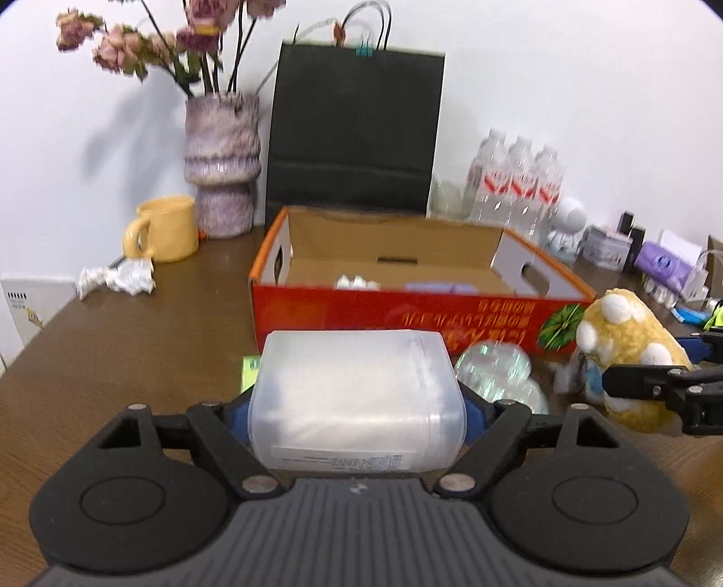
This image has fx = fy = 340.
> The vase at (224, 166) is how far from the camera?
About 45.8 centimetres.
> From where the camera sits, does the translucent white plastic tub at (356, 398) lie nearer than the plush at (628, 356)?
Yep.
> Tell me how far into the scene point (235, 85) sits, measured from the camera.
About 40.1 centimetres.
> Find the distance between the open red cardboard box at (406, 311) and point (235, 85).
About 42.1 centimetres.
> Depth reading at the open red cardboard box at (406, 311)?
About 26.1 centimetres.
